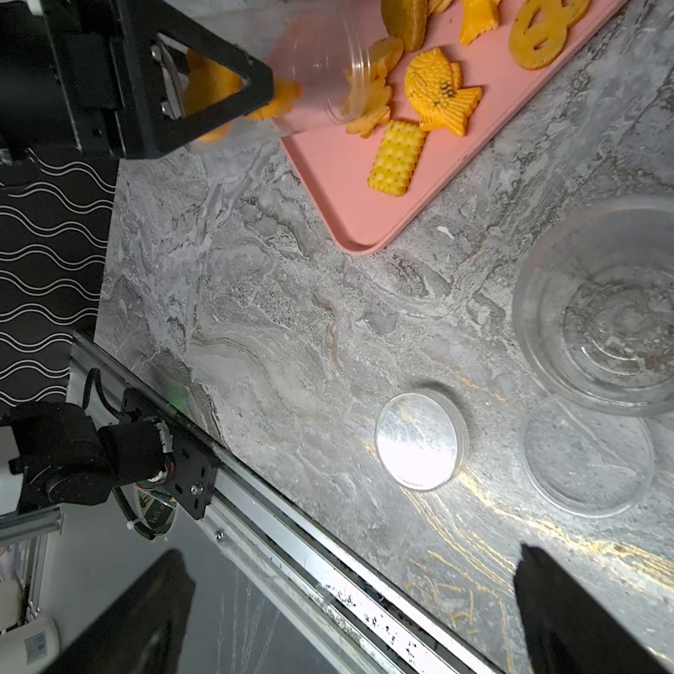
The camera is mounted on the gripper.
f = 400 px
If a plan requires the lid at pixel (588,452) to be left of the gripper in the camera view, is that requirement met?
no
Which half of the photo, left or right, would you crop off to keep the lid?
left
